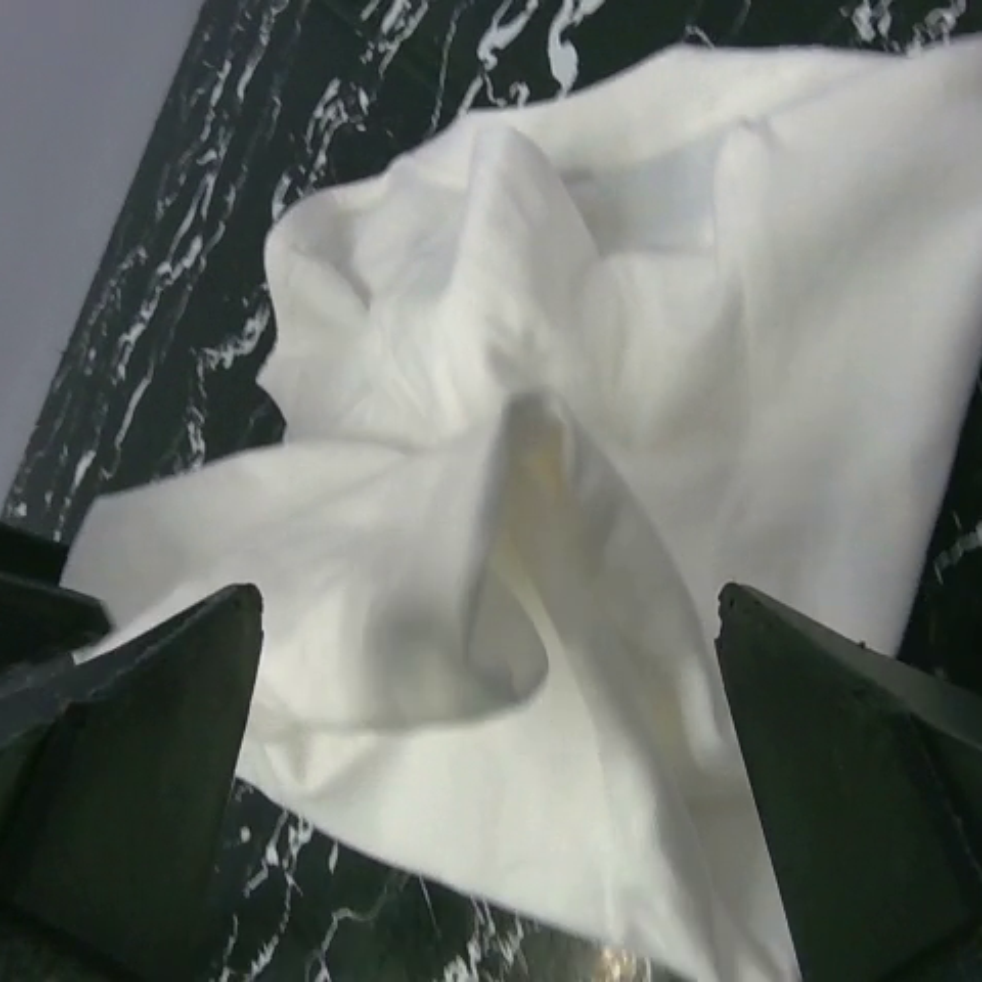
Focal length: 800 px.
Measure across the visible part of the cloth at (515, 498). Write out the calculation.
Real span: about 26.8 cm
Edges: (402, 866), (650, 61)
Span in pixels = sqrt((650 - 402)^2 + (866 - 61)^2) = 842 px
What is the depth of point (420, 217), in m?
0.323
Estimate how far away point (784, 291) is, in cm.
19.6
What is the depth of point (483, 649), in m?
0.149
